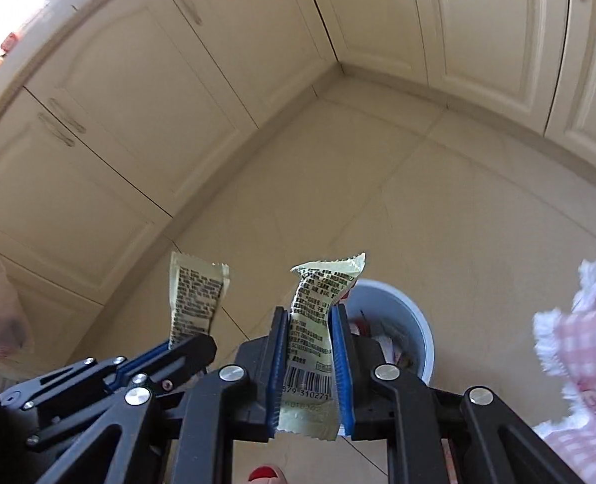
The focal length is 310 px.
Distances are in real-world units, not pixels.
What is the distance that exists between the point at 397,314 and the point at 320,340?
17.16 inches

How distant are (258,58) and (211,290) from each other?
0.933m

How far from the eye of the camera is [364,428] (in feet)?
0.217

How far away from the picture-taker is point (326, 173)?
37.27 inches

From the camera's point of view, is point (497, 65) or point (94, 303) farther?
point (94, 303)

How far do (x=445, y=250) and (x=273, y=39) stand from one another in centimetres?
83.6

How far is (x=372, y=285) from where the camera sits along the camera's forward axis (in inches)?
18.37

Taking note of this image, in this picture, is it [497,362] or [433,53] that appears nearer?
[497,362]

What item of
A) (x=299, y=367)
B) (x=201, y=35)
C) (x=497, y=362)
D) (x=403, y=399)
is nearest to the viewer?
(x=403, y=399)

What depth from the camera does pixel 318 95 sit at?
113.5 centimetres

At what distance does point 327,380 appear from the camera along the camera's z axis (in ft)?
0.366

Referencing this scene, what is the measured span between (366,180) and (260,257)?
384 millimetres

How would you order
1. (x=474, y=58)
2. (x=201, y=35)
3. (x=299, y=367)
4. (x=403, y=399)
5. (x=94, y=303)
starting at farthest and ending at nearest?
(x=94, y=303)
(x=201, y=35)
(x=474, y=58)
(x=299, y=367)
(x=403, y=399)

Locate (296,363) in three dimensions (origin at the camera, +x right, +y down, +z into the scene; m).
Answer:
(-0.001, 0.046, 0.111)

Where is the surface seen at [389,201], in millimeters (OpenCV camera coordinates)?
(251, -111, 821)

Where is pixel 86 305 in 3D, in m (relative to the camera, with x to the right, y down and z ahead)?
(-0.764, 0.231, 0.901)

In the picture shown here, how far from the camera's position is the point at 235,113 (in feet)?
3.080

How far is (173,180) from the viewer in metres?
0.922

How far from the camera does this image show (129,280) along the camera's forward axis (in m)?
0.997

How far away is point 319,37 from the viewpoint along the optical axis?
3.157 feet

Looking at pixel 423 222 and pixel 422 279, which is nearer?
pixel 422 279

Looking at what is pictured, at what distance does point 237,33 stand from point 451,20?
61.7cm

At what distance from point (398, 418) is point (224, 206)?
1039 millimetres
